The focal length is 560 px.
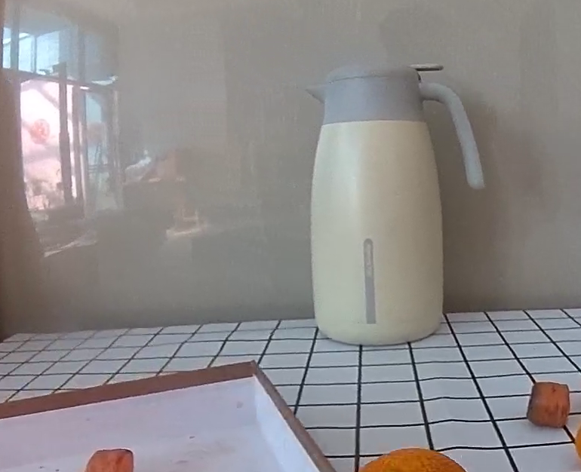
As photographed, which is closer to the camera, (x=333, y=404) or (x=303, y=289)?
(x=333, y=404)

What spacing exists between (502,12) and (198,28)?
0.36 meters

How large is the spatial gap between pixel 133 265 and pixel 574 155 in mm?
560

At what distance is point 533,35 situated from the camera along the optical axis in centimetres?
60.7

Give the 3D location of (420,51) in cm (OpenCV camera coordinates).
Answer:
(14.1, -22.2, 63.1)

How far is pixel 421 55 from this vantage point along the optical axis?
0.63 meters

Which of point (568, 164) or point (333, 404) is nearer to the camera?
point (333, 404)

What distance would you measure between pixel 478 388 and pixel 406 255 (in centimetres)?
15.5

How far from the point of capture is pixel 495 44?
616 mm

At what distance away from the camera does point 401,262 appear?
518 millimetres

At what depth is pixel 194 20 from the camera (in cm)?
66.8

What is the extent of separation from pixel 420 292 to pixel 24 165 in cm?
55.5

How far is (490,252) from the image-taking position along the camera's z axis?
2.096 ft

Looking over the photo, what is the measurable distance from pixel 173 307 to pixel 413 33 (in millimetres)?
440

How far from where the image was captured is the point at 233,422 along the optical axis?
371mm

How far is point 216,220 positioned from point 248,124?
4.74 inches

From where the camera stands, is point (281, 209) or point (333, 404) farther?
point (281, 209)

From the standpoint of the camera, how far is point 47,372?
545 millimetres

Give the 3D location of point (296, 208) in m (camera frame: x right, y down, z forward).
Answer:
(0.006, -0.033, 0.671)

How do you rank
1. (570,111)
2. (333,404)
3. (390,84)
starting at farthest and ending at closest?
(570,111) → (390,84) → (333,404)

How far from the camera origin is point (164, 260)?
702 mm

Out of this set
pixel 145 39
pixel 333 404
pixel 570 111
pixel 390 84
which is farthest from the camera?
pixel 145 39

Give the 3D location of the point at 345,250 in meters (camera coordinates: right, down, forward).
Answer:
(0.051, 0.014, 0.526)
